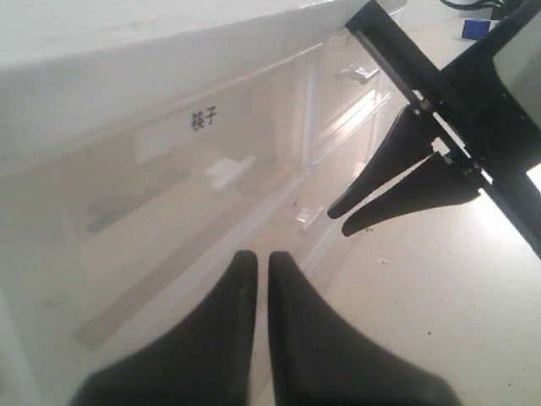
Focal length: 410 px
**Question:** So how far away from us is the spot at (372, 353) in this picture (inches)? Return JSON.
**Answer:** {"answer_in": 2.6}

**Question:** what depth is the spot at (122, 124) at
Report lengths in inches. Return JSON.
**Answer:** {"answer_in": 3.1}

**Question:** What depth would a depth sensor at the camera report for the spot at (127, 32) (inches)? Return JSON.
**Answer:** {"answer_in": 3.3}

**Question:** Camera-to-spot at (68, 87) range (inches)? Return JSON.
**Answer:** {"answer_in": 2.7}

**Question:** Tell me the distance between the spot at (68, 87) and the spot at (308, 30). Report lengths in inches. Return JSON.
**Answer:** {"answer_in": 3.4}

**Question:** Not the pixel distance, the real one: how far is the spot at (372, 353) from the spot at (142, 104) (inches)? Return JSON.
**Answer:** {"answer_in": 2.4}

